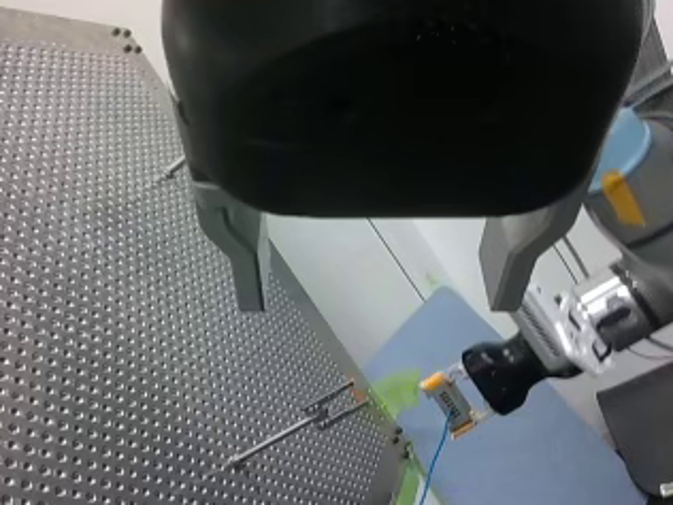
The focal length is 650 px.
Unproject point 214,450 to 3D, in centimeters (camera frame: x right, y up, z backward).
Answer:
(-12.7, -20.5, -66.3)

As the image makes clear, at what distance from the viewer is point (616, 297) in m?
0.591

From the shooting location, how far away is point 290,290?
100.8 cm

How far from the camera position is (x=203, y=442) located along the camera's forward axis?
657 millimetres

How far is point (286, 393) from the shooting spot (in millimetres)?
838

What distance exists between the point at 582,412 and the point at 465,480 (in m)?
0.523

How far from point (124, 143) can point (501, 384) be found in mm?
556

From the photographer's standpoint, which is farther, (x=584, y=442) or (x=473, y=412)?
(x=584, y=442)

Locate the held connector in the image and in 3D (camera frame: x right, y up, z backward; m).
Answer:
(450,399), at (0.117, -0.151, -0.662)

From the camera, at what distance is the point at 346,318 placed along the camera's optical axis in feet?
4.975

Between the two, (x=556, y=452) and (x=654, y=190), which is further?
(x=556, y=452)

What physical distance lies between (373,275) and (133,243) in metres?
0.804

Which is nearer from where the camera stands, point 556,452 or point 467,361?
point 467,361

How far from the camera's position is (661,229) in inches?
22.08

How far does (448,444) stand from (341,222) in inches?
21.06

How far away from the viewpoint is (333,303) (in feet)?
4.982

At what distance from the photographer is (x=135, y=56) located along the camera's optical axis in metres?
1.006

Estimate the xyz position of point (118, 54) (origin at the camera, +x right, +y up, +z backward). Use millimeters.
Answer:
(-321, 291, -960)
